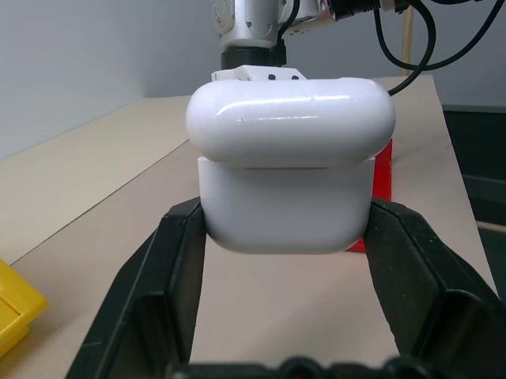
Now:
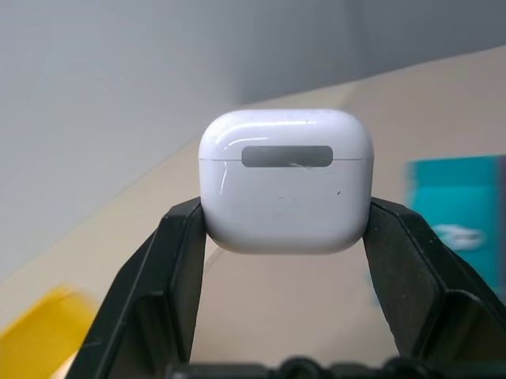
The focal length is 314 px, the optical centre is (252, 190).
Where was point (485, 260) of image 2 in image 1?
hidden
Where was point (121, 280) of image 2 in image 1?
on the gripper
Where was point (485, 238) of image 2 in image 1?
hidden
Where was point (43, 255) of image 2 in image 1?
out of view
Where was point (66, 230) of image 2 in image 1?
out of view
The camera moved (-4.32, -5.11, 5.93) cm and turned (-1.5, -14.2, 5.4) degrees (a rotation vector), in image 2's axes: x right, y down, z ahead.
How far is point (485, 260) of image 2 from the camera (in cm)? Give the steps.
Match in image 1: hidden, so can't triangulate
Estimated depth: about 20.4 cm
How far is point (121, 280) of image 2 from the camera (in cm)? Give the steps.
Match in image 1: it moves with the camera, so can't triangulate
Estimated depth: about 6.5 cm
